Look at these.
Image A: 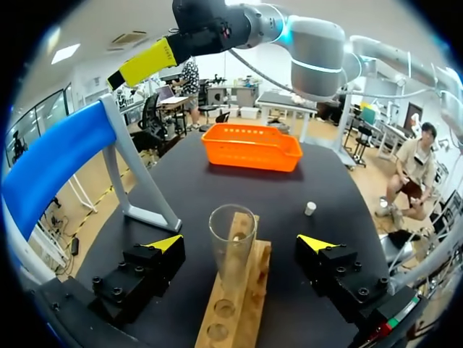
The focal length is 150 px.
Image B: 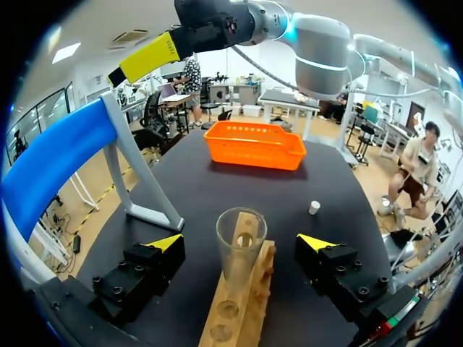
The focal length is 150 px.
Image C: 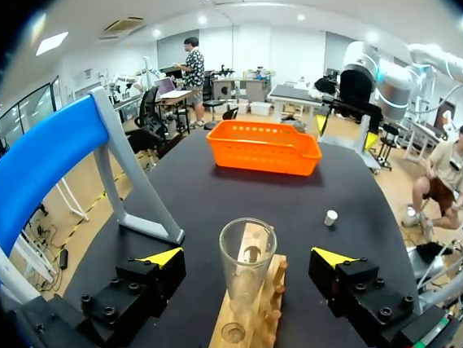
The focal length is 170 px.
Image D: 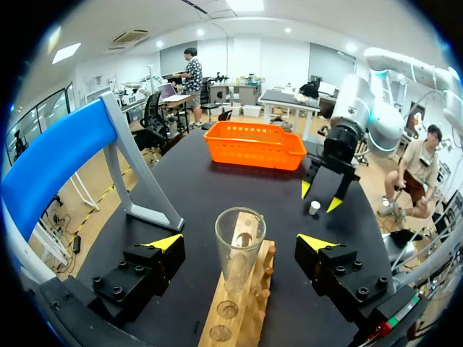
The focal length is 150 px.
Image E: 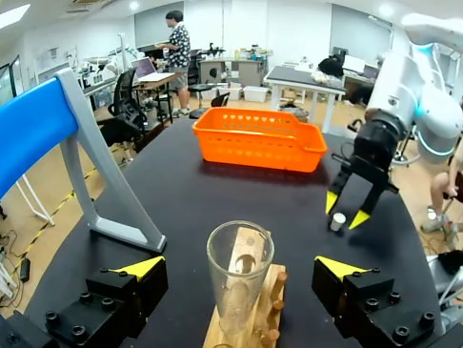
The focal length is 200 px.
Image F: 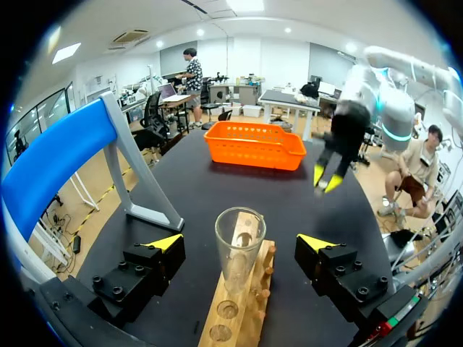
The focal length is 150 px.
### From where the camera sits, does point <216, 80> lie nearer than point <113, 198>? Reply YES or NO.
NO

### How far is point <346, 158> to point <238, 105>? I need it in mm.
3630

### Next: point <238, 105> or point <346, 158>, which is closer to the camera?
point <346, 158>

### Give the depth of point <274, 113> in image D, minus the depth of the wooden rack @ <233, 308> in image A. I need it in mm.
3532

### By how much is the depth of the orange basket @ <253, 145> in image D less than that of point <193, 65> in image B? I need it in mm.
1518

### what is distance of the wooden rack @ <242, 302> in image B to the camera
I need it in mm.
121

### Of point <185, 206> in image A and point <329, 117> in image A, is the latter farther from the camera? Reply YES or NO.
YES

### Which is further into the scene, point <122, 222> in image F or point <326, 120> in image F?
point <326, 120> in image F

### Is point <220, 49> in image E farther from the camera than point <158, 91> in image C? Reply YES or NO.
YES

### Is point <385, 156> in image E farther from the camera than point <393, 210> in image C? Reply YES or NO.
NO

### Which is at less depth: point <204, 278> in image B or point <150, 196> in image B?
point <204, 278> in image B

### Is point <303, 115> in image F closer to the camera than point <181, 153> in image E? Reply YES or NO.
NO

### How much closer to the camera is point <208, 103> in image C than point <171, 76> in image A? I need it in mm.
2004

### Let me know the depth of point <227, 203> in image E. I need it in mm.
364

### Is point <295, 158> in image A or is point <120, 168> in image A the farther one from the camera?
point <120, 168> in image A

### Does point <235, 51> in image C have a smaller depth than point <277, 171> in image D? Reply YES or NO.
NO

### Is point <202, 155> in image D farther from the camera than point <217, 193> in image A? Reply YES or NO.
YES

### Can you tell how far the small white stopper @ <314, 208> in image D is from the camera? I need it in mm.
303

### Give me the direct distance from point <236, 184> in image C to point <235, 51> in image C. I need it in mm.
5237

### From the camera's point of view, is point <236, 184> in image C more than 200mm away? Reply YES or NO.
YES

